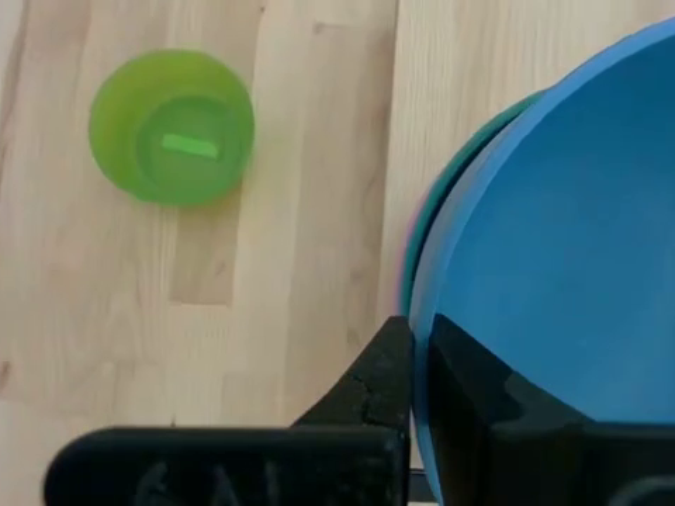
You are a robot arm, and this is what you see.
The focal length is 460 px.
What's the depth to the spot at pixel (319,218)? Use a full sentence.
From the viewpoint of this photo, the spot at pixel (319,218) is 378 millimeters away.
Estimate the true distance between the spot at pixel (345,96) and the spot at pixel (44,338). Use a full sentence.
The spot at pixel (44,338) lies at a distance from the spot at pixel (345,96) of about 306 millimeters.
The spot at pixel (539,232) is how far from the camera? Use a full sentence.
The depth of the spot at pixel (539,232) is 133 millimeters.
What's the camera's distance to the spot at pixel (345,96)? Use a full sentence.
Along the camera's viewing axis, the spot at pixel (345,96) is 392 millimeters out.
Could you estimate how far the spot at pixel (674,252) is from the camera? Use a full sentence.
The depth of the spot at pixel (674,252) is 140 millimeters.
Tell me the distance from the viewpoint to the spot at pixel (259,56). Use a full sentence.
From the lens, the spot at pixel (259,56) is about 394 millimeters away.
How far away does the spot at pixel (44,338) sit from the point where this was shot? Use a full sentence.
The spot at pixel (44,338) is at a depth of 357 millimeters.
